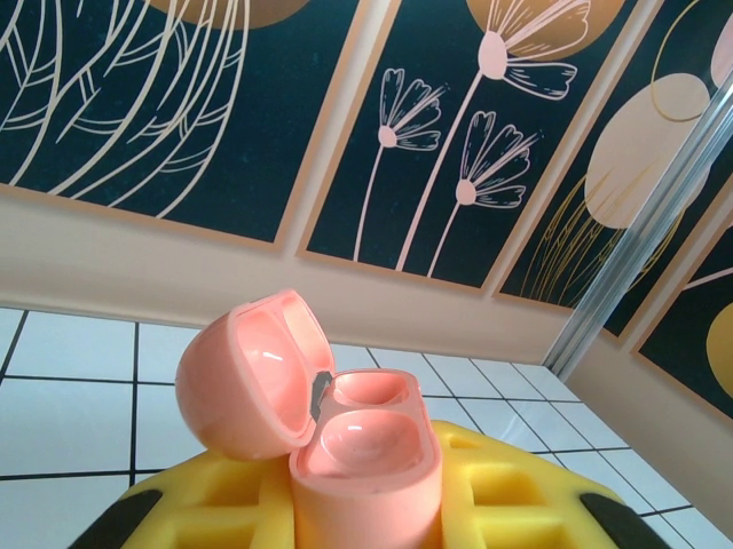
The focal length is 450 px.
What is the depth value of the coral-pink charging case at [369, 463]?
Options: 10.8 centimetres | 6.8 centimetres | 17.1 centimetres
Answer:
6.8 centimetres
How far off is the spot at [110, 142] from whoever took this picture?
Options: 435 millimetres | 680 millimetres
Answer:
435 millimetres
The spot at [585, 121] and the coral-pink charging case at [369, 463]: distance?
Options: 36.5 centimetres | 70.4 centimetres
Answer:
70.4 centimetres
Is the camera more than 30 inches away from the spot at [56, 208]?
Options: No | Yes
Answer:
No
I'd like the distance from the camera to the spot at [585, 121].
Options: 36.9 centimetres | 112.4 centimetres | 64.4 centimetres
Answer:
64.4 centimetres
